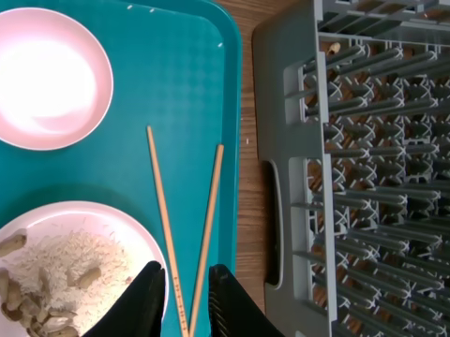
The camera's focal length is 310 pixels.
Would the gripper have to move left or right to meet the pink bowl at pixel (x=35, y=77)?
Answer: My answer: left.
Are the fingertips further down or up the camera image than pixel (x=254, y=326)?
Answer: In the camera image, the fingertips appear further up.
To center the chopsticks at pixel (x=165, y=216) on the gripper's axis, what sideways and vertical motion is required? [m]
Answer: Move the gripper 0.024 metres left and 0.122 metres down.
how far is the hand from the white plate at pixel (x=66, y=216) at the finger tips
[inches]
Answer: It measures 9.4 inches.
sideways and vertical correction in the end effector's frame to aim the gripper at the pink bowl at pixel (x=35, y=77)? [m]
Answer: In the end effector's frame, pointing the fingers straight at the pink bowl at pixel (x=35, y=77) calls for a shift of 0.144 metres left and 0.024 metres up.
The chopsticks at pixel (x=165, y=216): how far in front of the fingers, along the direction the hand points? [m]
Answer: That'd be 0.207 metres.
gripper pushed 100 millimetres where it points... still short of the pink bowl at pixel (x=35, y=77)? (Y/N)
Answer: Y
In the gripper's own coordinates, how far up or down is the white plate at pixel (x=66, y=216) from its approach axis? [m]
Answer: The gripper should go 0.103 metres down.
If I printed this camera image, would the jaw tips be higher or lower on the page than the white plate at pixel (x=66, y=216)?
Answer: The jaw tips are lower in the camera image.
